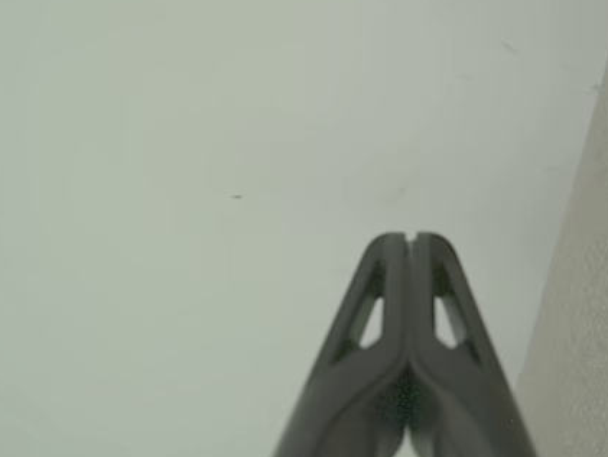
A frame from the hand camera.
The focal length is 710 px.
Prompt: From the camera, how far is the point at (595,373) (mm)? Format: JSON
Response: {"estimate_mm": 317}

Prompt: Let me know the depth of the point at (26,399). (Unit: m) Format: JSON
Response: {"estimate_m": 0.89}

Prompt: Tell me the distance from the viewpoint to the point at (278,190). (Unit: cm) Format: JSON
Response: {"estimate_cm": 72}

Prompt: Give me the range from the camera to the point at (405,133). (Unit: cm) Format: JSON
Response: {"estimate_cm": 67}

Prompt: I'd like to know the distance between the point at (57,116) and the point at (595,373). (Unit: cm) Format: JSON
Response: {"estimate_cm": 57}

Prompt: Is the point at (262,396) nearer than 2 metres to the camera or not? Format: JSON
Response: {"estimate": true}

